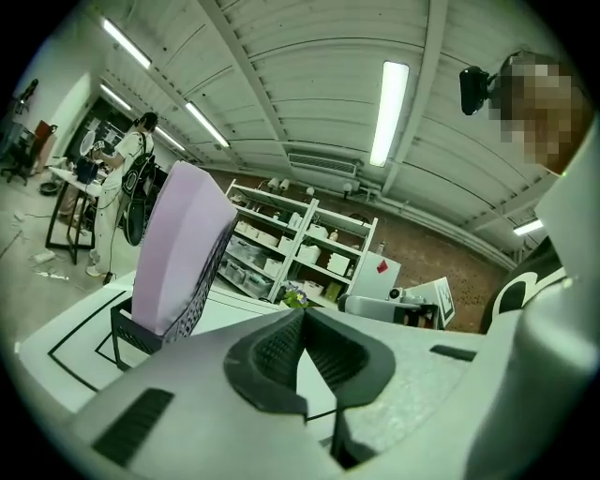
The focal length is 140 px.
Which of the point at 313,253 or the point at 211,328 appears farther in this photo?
the point at 313,253

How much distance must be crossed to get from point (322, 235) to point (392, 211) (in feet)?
4.945

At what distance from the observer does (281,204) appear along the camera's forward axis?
292.3 centimetres

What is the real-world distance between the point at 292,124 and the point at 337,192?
5.307 feet

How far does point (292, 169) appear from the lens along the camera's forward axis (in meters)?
2.871

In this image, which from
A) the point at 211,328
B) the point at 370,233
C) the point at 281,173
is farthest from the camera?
the point at 281,173

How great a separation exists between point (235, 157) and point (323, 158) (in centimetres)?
302.1

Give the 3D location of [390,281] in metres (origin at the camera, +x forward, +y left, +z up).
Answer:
(1.841, -1.304, -0.621)

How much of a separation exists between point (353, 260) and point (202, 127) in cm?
488.5

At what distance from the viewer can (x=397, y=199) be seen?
2703 mm

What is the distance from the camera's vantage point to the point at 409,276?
2.333 meters

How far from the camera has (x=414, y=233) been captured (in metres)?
2.456

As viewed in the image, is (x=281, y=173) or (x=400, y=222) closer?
(x=400, y=222)

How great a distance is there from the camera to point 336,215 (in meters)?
2.214

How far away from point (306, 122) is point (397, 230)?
260.2 centimetres

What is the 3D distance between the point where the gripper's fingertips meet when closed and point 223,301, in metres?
0.551

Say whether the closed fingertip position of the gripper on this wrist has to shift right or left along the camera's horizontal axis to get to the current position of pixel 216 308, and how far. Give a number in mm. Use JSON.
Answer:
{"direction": "left", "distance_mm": 314}

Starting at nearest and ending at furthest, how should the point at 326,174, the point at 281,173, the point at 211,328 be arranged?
1. the point at 211,328
2. the point at 326,174
3. the point at 281,173

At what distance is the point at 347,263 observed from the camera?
6.633 ft

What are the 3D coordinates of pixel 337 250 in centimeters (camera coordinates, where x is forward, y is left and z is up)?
(250.1, -63.8, -20.4)

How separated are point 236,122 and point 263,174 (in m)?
1.578

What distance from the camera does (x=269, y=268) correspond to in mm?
2178

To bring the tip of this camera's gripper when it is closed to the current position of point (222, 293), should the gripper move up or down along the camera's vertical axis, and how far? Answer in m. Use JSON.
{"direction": "down", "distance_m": 0.189}

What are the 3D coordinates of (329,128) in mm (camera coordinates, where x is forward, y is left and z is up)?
(1875, -438, 1738)

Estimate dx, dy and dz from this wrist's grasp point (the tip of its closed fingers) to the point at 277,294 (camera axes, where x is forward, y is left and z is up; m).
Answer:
(2.095, 0.391, -0.850)

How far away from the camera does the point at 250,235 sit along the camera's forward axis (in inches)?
97.47

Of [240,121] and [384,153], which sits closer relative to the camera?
[384,153]
